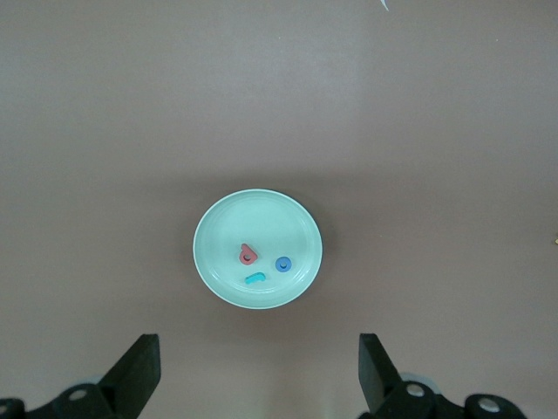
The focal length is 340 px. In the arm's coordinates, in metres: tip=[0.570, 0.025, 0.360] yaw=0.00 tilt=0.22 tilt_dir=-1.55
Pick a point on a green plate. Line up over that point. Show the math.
Green plate: at (264, 220)
Going straight down, the gripper lands at: (273, 181)
Gap right in the picture ≈ -0.015 m
Gap up in the picture ≈ -0.061 m
Picture right, in the arm's axes = (cos(yaw), sin(yaw)) = (cos(0.00), sin(0.00)) = (1.000, 0.000)
Picture up, in the arm's axes = (-sin(yaw), cos(yaw)) = (0.000, 1.000)
Move = gap right · picture right + gap up · picture up = -0.015 · (1.000, 0.000) + (-0.061) · (0.000, 1.000) = (-0.015, -0.061) m
Goal = tip + move = (0.570, 0.025) + (-0.015, -0.061) = (0.555, -0.036) m
Distance to move = √((-0.015)² + (-0.061)²) = 0.063 m
Already lined up (within 0.02 m)? 0.063 ≥ 0.02, so no
